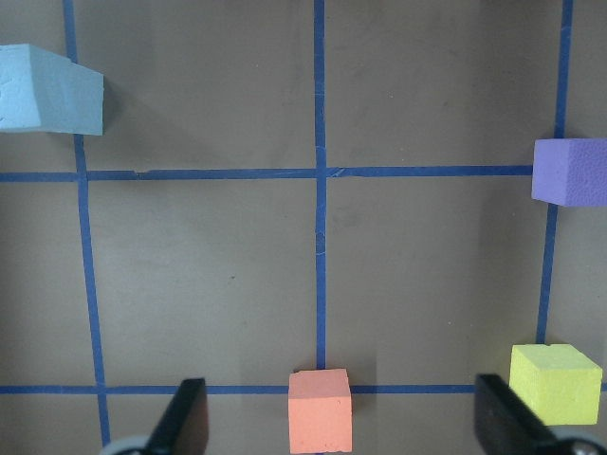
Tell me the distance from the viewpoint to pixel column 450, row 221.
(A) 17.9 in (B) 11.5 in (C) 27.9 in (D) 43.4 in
A
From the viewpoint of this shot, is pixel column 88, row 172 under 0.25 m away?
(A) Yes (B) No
B
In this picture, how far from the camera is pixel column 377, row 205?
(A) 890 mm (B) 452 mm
B
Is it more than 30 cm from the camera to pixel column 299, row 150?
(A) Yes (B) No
A
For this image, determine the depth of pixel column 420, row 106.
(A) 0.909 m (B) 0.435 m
B
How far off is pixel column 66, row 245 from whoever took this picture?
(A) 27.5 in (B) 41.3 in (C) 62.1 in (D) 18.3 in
D
